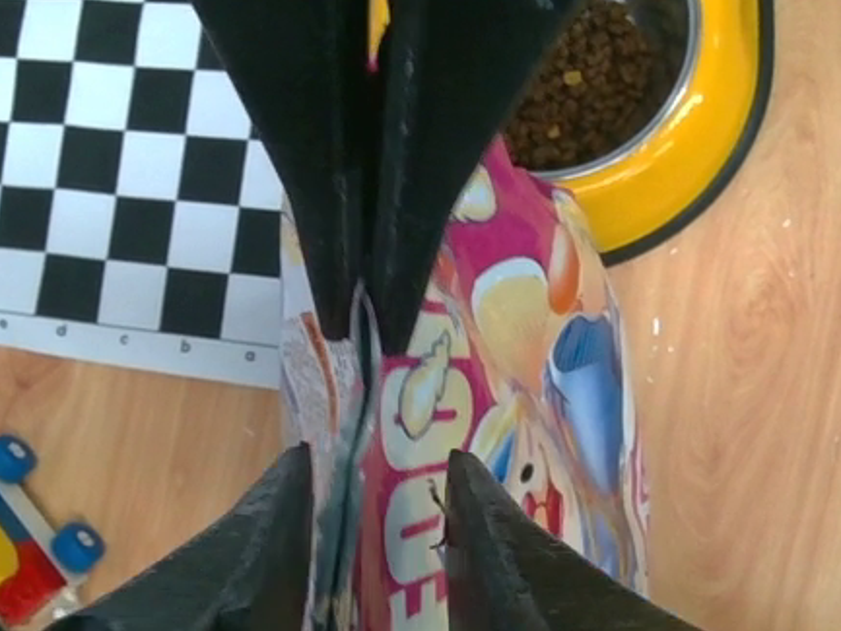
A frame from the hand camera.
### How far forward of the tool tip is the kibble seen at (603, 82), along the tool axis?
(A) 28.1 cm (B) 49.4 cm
A

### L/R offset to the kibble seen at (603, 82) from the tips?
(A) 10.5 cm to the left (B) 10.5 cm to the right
B

